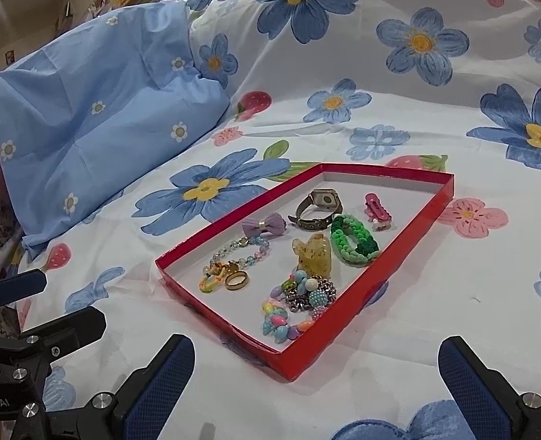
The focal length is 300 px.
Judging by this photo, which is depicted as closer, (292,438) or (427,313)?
(292,438)

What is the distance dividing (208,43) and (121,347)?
2.802 ft

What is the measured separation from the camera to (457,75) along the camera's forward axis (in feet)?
1.437

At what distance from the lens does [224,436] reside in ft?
0.407

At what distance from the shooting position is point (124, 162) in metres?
0.633

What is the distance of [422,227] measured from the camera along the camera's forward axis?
9.87 inches

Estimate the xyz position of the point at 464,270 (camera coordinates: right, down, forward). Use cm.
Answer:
(15.6, 3.8, 20.2)

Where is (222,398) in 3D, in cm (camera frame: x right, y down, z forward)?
(-3.1, 10.1, 14.9)

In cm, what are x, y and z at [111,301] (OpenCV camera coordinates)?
(-14.4, 6.7, 23.4)

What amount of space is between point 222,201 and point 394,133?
0.308 metres

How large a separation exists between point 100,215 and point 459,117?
715 mm

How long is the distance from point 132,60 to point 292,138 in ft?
2.065

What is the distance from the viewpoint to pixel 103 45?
69.5 cm

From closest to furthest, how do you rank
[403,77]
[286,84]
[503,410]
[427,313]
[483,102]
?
[503,410], [427,313], [483,102], [403,77], [286,84]

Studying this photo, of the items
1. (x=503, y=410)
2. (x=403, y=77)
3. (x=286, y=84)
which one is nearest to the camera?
(x=503, y=410)

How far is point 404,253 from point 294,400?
155 millimetres

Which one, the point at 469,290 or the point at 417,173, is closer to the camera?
the point at 469,290

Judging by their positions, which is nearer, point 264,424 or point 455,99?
point 264,424

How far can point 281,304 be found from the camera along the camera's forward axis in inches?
8.96

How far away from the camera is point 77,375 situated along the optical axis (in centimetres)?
16.5

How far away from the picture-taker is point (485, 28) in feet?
1.227

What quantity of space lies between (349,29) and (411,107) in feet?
0.707

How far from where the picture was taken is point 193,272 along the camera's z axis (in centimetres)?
31.5
